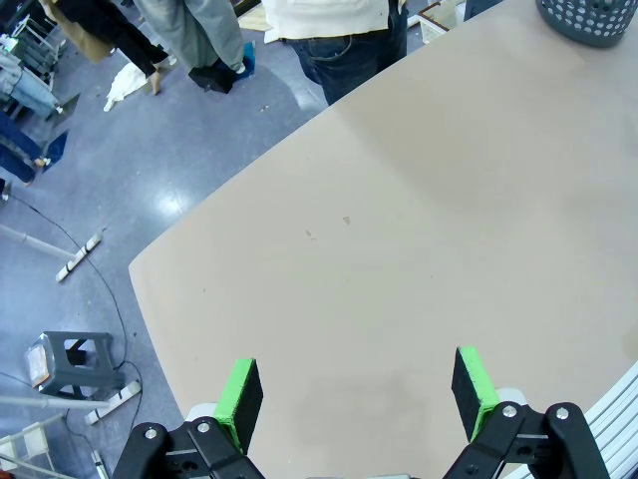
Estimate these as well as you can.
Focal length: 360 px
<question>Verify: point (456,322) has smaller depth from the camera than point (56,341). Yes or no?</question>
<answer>Yes.</answer>
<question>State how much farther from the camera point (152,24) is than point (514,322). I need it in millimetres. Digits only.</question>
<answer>1160</answer>
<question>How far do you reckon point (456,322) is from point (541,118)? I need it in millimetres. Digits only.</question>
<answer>332</answer>
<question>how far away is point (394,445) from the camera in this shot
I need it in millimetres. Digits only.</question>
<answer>388</answer>
